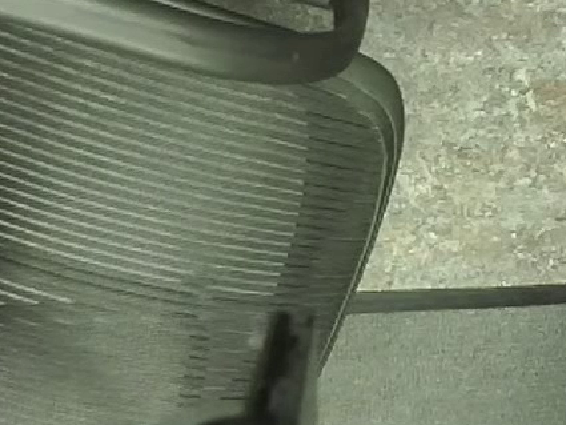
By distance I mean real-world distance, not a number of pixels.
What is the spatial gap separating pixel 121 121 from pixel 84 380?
0.25 meters

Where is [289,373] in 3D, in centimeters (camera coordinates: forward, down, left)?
(13.6, 2.2, -0.1)

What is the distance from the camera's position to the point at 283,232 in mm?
862

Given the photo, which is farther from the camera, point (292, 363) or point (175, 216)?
point (175, 216)

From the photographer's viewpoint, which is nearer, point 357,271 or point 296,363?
point 296,363

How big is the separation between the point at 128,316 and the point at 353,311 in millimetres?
589

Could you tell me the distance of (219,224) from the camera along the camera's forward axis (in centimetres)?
85.1

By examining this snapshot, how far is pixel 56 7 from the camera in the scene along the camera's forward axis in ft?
1.73

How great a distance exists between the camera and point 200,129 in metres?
0.81

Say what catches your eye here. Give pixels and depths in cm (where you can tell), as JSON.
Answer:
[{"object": "black mesh chair", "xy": [121, 212]}, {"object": "seat", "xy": [121, 297], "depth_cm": 87.3}]

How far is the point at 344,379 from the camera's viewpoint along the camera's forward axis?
147.6 centimetres

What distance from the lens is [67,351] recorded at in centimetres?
88.9

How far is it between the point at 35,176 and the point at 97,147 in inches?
2.23

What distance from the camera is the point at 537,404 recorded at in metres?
1.53

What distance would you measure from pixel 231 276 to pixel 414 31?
1.658 feet

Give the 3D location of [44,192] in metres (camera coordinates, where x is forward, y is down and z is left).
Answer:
(0.821, -0.016, 0.193)

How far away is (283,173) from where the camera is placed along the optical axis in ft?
2.74

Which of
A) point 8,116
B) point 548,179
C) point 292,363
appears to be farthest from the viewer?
point 548,179
